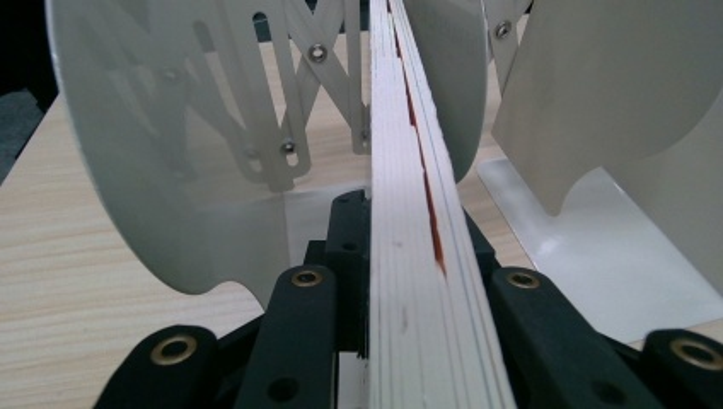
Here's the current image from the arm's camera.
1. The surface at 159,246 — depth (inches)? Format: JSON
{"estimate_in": 2.7}
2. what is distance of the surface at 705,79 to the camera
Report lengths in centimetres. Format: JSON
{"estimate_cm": 11.5}
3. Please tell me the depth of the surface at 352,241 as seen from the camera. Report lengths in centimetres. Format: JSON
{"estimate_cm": 8.7}
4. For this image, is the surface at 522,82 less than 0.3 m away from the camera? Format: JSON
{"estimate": true}
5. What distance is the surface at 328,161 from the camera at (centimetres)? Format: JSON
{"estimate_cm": 26.7}
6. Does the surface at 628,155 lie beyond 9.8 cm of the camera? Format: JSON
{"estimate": true}
